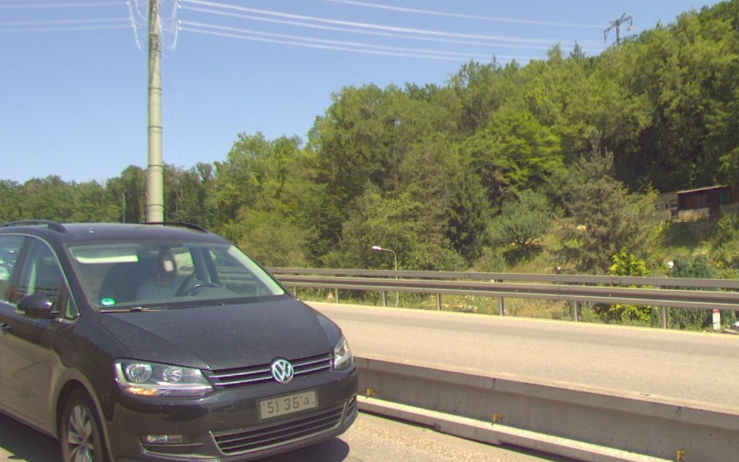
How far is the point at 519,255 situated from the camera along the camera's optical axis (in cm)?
7158

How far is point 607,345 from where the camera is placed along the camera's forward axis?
33.0 feet

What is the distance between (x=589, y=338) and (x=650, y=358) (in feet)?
7.44

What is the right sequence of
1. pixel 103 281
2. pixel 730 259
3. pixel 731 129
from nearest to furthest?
pixel 103 281 → pixel 730 259 → pixel 731 129

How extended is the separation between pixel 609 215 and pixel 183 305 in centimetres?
3722

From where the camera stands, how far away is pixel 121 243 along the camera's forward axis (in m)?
6.41

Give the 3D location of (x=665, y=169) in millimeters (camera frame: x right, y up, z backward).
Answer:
(33333, 6759, -74940)

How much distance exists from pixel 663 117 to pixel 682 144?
338cm

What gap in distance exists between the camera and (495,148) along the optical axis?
258ft

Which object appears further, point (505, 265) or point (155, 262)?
point (505, 265)

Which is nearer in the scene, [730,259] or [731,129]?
[730,259]

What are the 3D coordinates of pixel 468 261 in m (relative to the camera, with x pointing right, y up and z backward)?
(10.37, -3.06, -71.86)

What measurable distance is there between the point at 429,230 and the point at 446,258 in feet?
11.4

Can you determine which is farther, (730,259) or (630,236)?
(730,259)

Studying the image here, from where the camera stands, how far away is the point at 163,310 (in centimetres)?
560

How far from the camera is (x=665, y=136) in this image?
7325 cm

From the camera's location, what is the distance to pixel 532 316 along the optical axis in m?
15.1

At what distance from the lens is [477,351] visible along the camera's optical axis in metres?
9.96

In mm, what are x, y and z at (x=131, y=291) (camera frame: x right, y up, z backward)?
(-2204, -563, -7046)

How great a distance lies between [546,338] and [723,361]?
3200mm

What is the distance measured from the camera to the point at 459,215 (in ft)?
236

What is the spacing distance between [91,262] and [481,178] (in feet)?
227

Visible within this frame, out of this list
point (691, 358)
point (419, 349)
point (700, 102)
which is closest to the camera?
point (691, 358)
